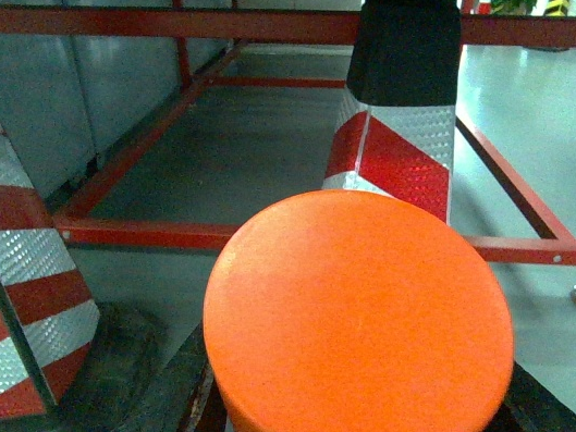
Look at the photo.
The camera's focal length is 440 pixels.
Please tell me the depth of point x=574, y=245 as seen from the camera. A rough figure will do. ~35 inches
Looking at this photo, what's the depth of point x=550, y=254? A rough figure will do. ~35 inches
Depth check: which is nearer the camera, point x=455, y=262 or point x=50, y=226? point x=455, y=262
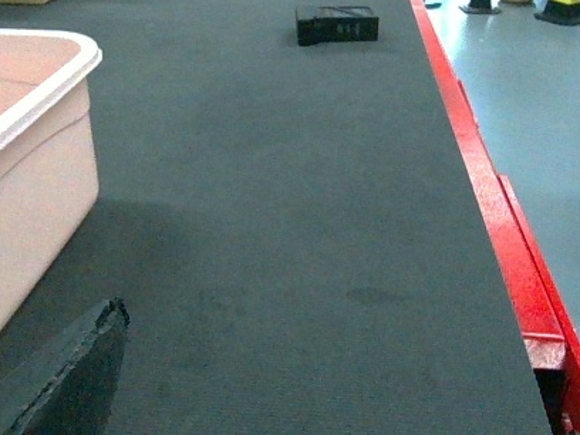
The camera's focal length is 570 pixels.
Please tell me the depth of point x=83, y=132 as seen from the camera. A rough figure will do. ~18 inches
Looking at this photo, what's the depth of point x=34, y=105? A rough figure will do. ~14 inches
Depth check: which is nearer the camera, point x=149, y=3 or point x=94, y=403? point x=94, y=403
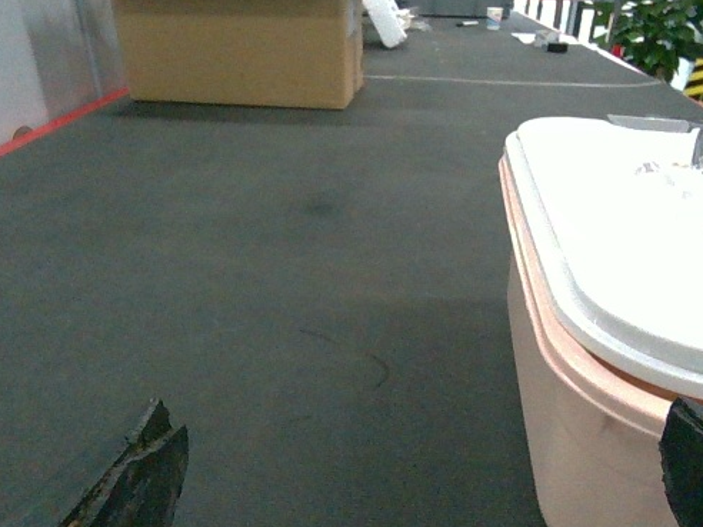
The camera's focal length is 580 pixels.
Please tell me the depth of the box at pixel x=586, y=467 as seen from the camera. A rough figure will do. ~10 inches
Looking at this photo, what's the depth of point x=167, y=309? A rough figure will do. ~21 inches
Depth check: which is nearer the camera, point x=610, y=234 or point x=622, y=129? point x=610, y=234
